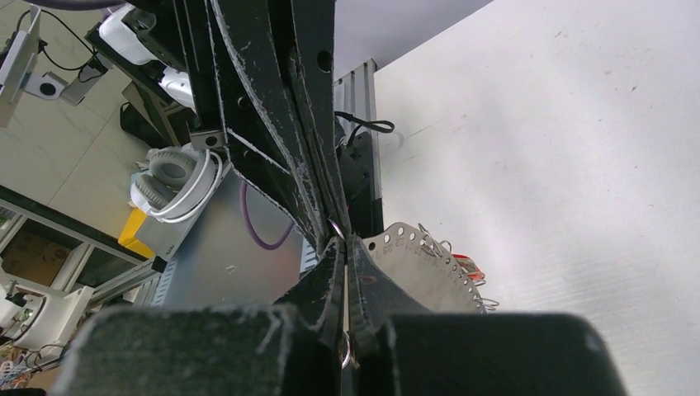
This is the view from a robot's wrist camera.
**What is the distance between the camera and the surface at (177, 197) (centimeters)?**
68 centimeters

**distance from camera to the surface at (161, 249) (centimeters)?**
71 centimeters

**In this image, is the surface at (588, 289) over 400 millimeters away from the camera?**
no

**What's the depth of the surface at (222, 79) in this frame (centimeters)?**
16 centimeters

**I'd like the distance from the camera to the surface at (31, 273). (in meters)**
2.11 meters

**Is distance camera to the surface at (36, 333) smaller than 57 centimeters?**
no

